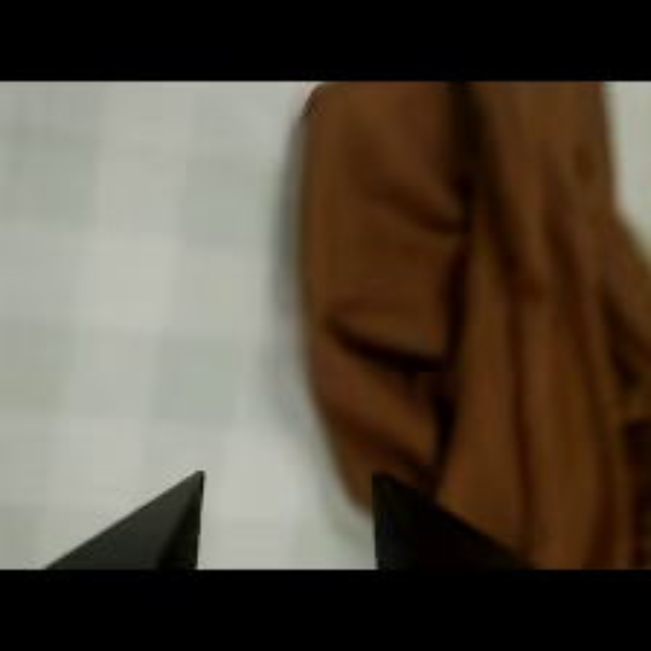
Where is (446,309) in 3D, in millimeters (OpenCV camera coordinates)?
(86, -27, 348)

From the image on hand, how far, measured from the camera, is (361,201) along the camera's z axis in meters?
0.339

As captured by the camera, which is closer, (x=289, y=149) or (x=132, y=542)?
(x=132, y=542)

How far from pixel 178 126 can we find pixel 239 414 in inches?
5.61

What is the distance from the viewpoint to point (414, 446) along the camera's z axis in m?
0.334

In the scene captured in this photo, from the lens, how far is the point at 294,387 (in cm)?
33.8

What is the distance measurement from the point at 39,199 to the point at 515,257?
0.233 meters

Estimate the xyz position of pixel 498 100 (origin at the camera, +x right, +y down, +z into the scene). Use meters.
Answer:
(0.107, -0.130, 0.332)

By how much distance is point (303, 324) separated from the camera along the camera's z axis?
338 mm

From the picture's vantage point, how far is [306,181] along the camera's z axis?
0.332 m

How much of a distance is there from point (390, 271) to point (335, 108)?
8.6 centimetres

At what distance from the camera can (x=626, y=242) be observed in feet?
1.171

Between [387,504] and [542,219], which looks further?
[542,219]

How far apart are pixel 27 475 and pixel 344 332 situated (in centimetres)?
16.7

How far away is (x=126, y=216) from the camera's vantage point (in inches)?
12.53

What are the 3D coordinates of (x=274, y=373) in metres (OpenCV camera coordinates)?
(-0.004, 0.006, 0.336)

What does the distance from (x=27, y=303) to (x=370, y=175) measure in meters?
0.178

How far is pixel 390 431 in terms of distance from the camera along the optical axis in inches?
13.15

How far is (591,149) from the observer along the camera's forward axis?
1.156 ft

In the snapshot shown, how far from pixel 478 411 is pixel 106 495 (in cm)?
18.8

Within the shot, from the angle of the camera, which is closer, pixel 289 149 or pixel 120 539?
pixel 120 539
